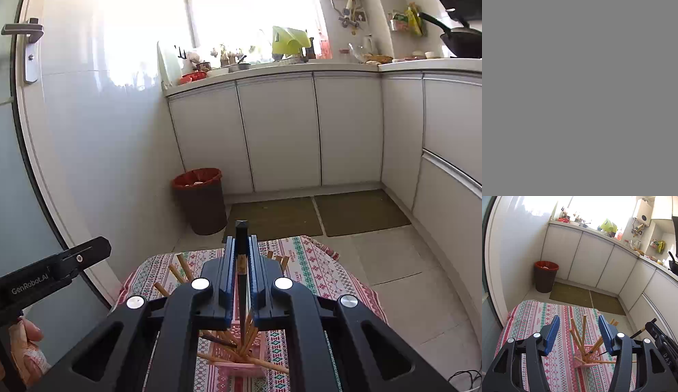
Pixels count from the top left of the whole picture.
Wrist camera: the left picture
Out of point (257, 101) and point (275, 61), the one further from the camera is point (275, 61).
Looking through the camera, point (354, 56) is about 106.5 cm away.
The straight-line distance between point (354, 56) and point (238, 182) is 121.3 cm.
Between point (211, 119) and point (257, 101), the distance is 27.0 cm.
